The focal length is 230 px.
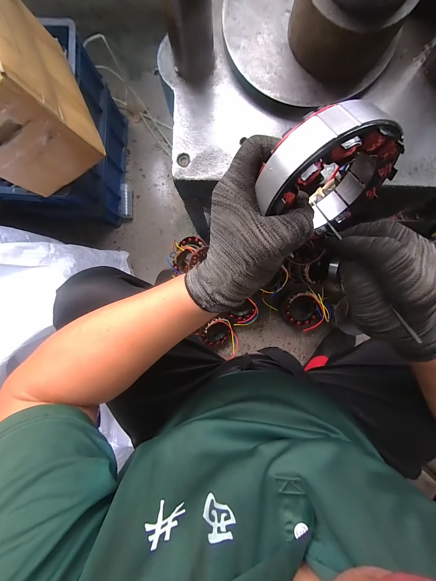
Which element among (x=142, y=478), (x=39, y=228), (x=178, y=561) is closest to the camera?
(x=178, y=561)

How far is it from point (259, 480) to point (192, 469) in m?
0.067

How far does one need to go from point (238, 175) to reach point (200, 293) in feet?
0.345

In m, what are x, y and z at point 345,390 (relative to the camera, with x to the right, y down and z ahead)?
(0.237, 0.187, 0.424)

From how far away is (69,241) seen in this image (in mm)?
777

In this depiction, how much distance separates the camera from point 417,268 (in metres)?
0.179

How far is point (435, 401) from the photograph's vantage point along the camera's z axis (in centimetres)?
29.5

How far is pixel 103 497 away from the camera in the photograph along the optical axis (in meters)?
0.181

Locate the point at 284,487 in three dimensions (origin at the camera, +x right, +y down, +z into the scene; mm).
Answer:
(64, 189, 219)

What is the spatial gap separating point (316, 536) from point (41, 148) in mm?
660

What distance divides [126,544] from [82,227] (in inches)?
32.33

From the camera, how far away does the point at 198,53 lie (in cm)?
33.9

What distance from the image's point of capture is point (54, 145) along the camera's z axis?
43.3 cm

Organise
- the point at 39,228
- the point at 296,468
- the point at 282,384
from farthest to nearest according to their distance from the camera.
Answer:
the point at 39,228
the point at 282,384
the point at 296,468

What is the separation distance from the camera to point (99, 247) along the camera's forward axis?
31.78 inches

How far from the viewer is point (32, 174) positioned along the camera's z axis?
0.466 metres

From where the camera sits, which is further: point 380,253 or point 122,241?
point 122,241

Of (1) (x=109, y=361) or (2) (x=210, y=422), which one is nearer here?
(1) (x=109, y=361)

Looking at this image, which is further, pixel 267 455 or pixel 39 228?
pixel 39 228

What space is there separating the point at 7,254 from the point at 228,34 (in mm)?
620

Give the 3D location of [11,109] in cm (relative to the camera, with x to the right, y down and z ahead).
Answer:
(-32.2, -28.2, 35.6)

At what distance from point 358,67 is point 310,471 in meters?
0.524

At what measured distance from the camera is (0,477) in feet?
0.561
